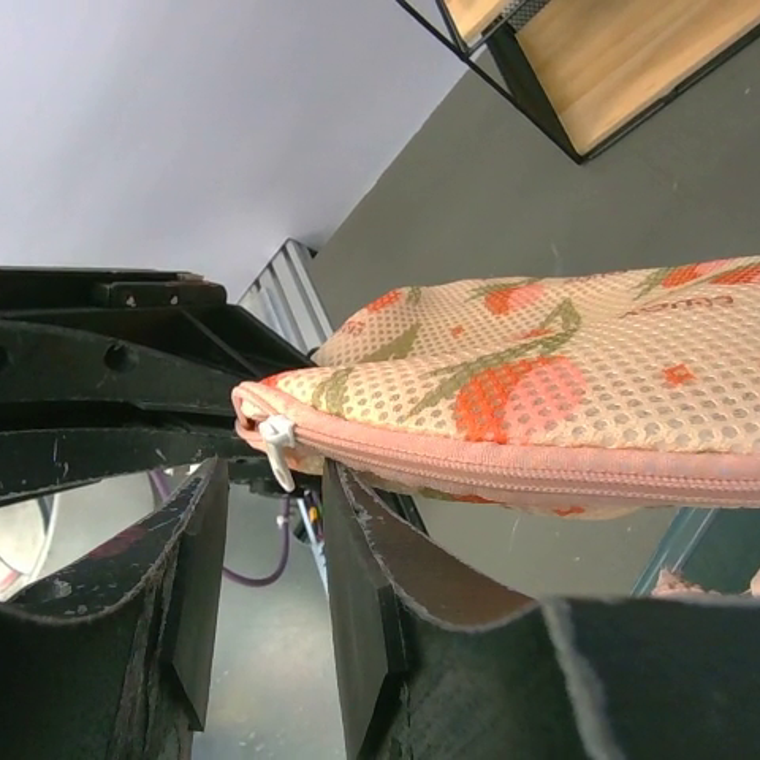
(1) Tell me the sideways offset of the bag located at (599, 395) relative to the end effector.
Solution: 6.1 centimeters right
